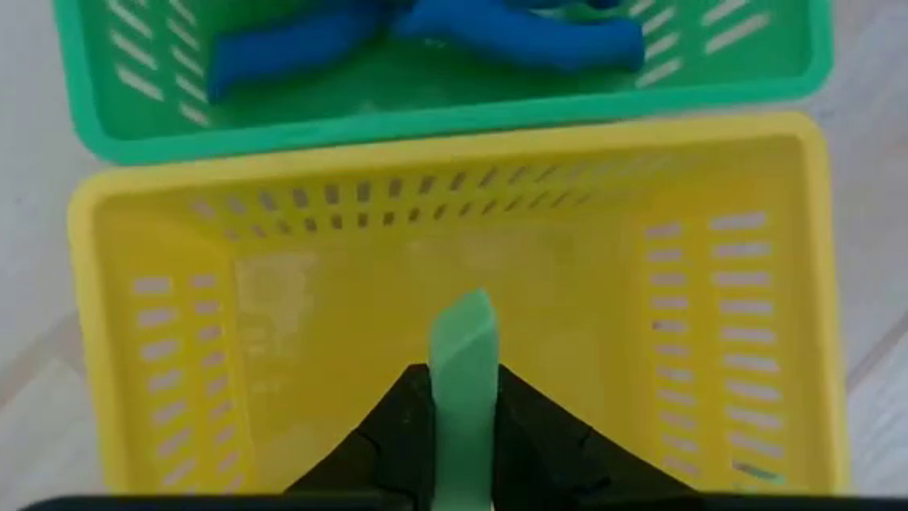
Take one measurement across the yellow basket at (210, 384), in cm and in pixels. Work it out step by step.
True size ≈ 15.3 cm
Opposite edges: (85, 347), (835, 300)
Size in the image = √((835 − 85)² + (347 − 300)²) = 751 px
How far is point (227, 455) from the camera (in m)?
0.14
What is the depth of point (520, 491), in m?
0.08
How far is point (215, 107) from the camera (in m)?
0.14
